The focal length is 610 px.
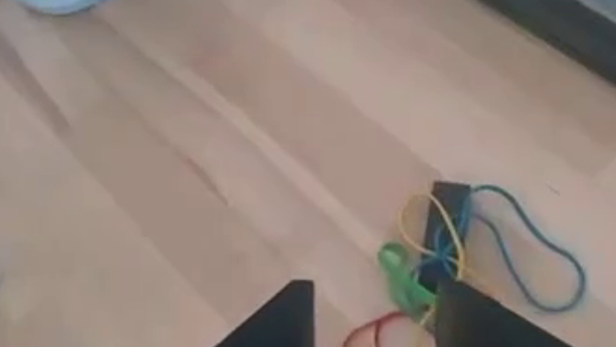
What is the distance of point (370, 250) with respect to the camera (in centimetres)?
32.4

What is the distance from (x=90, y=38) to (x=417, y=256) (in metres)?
0.273

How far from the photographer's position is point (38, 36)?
0.439 m

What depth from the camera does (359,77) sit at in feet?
1.194

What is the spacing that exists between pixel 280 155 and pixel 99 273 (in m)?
0.128

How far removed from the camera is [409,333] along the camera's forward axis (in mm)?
302

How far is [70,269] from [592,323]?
0.292 m

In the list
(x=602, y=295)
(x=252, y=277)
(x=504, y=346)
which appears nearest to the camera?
(x=504, y=346)

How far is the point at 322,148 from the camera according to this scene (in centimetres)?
35.3

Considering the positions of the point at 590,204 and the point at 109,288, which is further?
the point at 109,288

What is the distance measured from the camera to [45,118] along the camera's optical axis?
410 millimetres

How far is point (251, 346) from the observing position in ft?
0.245

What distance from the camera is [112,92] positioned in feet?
1.328

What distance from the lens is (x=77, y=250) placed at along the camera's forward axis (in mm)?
367

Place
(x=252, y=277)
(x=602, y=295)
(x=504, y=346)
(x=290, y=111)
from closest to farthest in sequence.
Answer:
(x=504, y=346)
(x=602, y=295)
(x=252, y=277)
(x=290, y=111)

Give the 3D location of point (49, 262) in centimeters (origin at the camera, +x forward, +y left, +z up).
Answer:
(36.9, 15.8, -5.4)

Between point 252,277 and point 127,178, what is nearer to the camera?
point 252,277

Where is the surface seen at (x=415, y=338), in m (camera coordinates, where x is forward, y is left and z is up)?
(0.300, -0.054, -0.083)

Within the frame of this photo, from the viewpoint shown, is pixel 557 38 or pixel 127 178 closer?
pixel 557 38

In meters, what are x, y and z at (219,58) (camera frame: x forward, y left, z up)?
(0.394, 0.057, 0.073)

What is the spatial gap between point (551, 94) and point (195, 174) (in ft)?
0.686

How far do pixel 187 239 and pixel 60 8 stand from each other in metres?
0.202

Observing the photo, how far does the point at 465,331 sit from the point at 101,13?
40.5 cm
